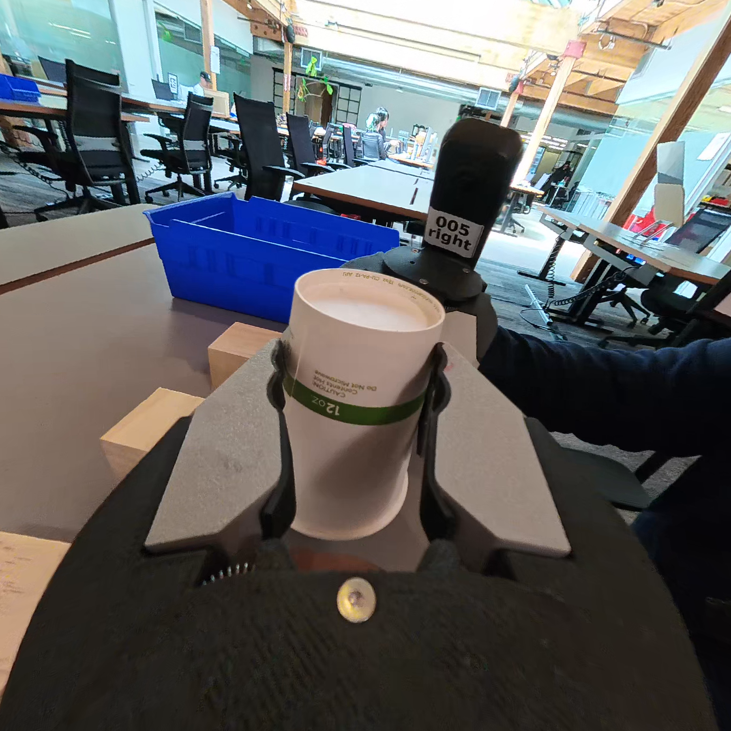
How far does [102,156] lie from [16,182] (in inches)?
63.73

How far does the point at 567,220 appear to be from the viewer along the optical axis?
2777mm

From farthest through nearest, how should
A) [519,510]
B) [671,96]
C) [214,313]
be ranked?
[671,96], [214,313], [519,510]

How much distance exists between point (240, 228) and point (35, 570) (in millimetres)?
530

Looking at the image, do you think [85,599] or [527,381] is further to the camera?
[527,381]

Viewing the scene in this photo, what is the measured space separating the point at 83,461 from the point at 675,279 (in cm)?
304.3

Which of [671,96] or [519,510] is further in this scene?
[671,96]

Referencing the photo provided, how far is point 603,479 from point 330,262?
538mm

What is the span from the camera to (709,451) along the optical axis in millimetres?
334

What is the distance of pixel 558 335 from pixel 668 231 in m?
1.726

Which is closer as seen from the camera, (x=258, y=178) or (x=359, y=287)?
(x=359, y=287)

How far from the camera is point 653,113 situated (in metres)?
4.714

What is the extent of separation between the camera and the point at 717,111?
3.972 meters

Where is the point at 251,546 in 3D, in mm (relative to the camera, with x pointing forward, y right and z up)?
(66, -24, -37)

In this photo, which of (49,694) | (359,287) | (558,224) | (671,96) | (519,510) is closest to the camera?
(49,694)

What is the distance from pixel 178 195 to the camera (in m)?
3.459

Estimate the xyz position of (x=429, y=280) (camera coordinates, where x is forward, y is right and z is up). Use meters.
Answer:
(0.221, 0.043, 0.057)

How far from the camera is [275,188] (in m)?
2.066

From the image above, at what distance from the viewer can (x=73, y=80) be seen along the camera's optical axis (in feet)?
6.372

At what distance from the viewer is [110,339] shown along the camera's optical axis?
331mm

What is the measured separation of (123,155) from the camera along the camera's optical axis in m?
2.530

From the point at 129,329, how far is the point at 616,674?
42.7 centimetres

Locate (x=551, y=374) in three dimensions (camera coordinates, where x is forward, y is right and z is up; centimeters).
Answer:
(36.4, 20.5, -1.0)
